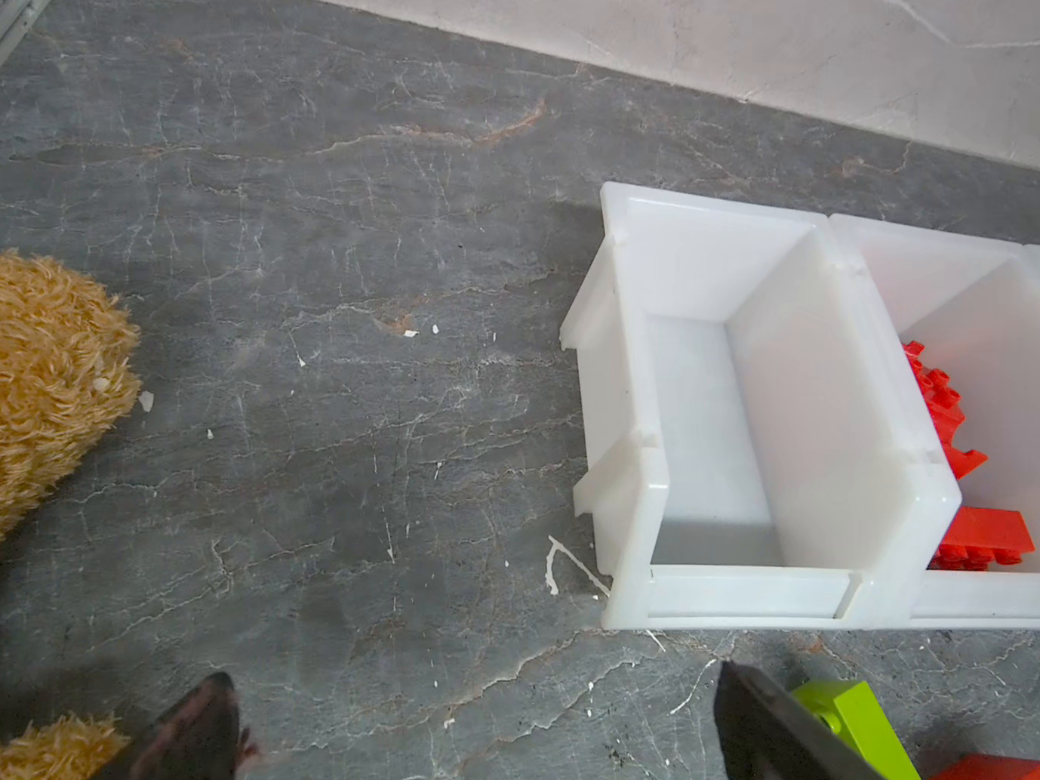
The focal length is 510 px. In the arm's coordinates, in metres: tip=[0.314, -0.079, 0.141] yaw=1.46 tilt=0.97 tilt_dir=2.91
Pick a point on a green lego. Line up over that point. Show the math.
Green lego: pixel (841, 701)
Spot straight below the gripper: (430, 712)
Offset right in the picture ≈ 0.165 m
Offset up in the picture ≈ 0.003 m
Picture right, in the arm's axes = (cos(yaw), sin(yaw)) = (cos(1.46), sin(1.46)) = (0.111, 0.994)
Picture up, in the arm's axes = (-sin(yaw), cos(yaw)) = (-0.994, 0.111)
Move = offset right × picture right + offset up × picture up = 0.165 × (0.111, 0.994) + 0.003 × (-0.994, 0.111) = (0.015, 0.164) m
New position = tip + move = (0.314, -0.079) + (0.015, 0.164) = (0.329, 0.085) m
Distance to move = √(0.015² + 0.164²) = 0.165 m
Lined up before the move (within 0.02 m)? 0.165 ≥ 0.02, so no
